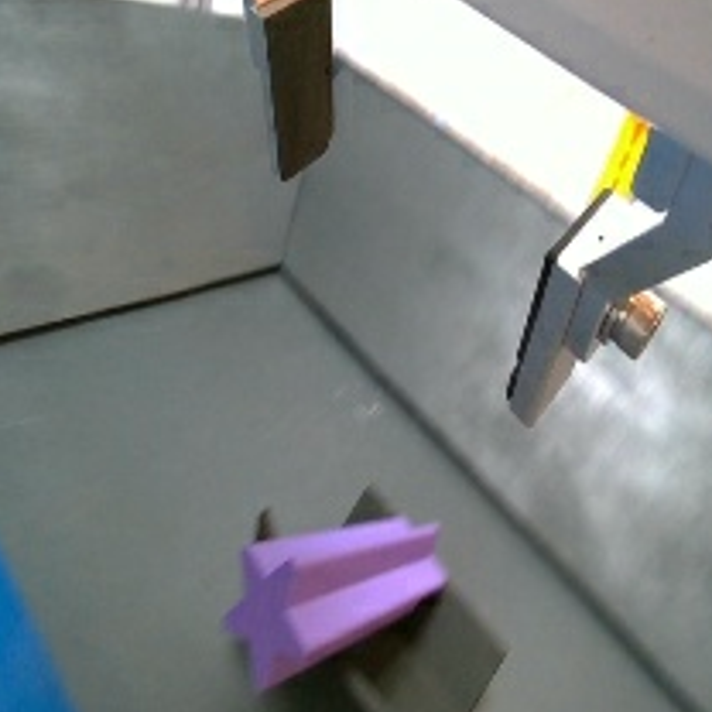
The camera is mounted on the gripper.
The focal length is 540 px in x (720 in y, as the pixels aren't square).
[INFO] the surface at (42, 258) depth value: 42.8 centimeters
[INFO] farther object (the surface at (97, 508) | the surface at (337, 566)): the surface at (97, 508)
[INFO] depth to the surface at (474, 316): 50.1 centimeters
[INFO] the surface at (374, 268) to the surface at (474, 316) straight line: 11.0 centimeters
[INFO] the surface at (374, 268) camera range: 54.9 centimeters
